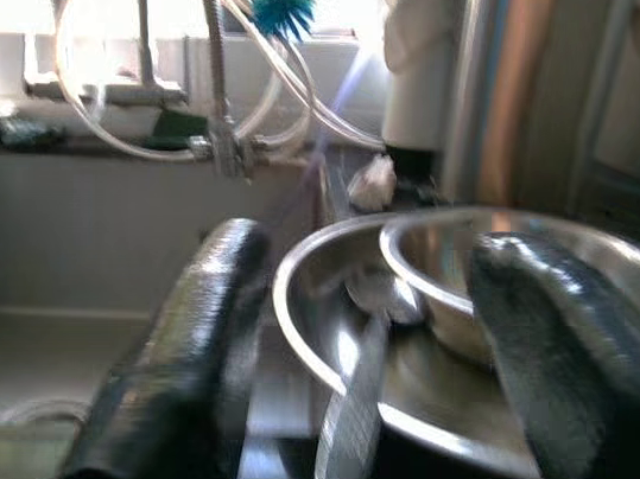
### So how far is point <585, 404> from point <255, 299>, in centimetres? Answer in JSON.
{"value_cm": 4.9}

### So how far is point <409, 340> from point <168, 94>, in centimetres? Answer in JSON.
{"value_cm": 46.5}

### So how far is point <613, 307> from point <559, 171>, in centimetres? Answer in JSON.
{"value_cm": 34.3}

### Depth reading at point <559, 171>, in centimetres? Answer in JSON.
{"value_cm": 37.0}

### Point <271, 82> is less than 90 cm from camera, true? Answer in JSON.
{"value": true}

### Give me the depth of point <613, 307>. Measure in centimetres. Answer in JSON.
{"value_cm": 6.6}

